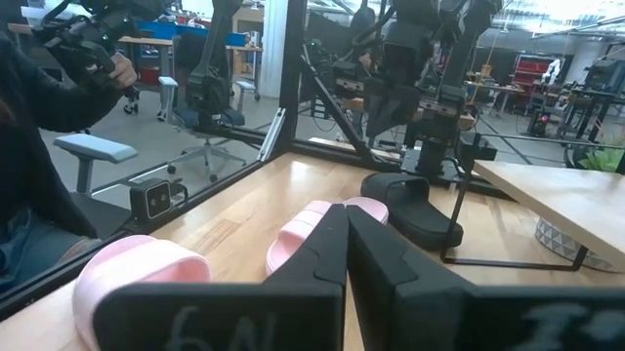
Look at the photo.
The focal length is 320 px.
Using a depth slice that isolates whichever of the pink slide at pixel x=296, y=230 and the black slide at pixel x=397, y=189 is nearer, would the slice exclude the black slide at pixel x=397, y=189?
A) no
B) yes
B
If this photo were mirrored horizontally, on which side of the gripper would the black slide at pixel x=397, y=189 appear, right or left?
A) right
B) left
B
